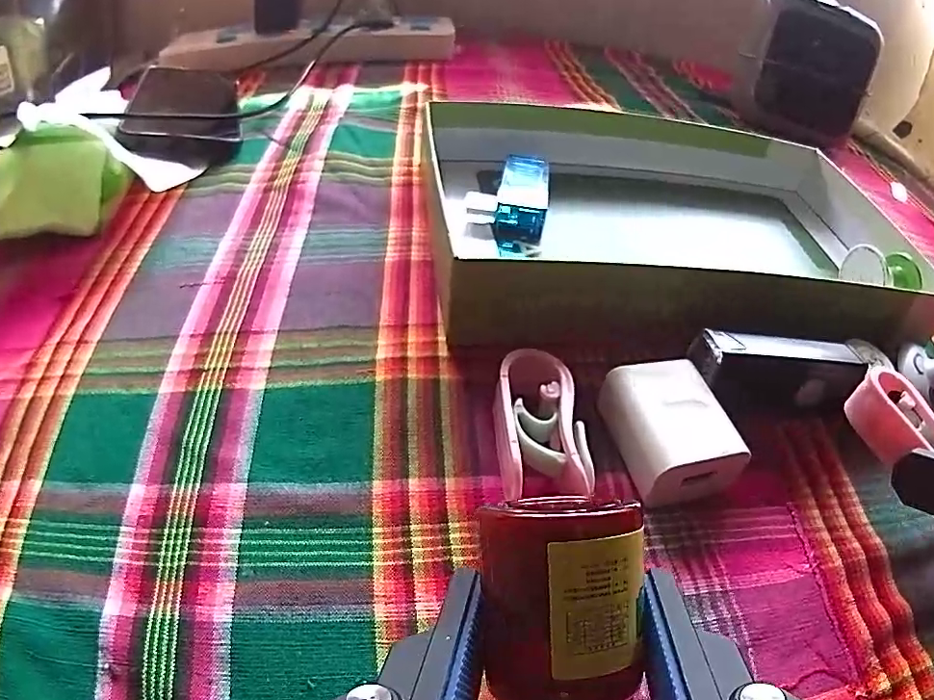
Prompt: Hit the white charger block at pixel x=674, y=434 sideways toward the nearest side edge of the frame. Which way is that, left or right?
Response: right

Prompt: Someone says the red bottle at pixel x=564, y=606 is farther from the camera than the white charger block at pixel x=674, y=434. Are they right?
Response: no

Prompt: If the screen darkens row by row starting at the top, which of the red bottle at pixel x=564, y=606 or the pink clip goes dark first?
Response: the pink clip

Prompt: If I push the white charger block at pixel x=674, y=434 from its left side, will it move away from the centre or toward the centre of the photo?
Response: away from the centre

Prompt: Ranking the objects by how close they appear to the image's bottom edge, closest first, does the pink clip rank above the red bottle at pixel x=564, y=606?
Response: no

